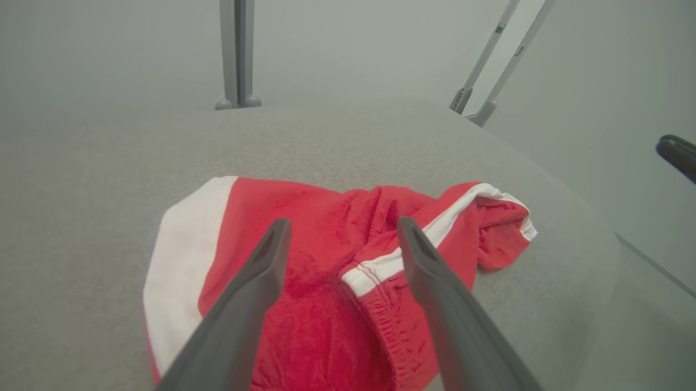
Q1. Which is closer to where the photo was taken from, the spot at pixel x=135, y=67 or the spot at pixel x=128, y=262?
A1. spot at pixel x=128, y=262

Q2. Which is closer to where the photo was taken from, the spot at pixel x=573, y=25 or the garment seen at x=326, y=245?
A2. garment seen at x=326, y=245

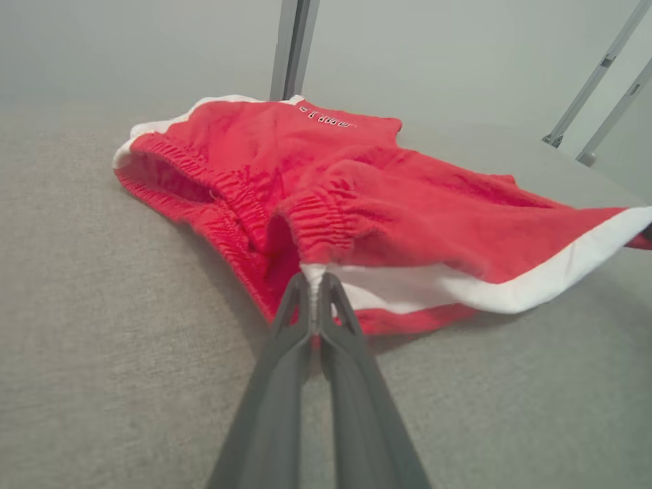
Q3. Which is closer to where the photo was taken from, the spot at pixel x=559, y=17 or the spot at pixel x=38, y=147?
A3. spot at pixel x=38, y=147

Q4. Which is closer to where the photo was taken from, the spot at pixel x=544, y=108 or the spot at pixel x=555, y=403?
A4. spot at pixel x=555, y=403

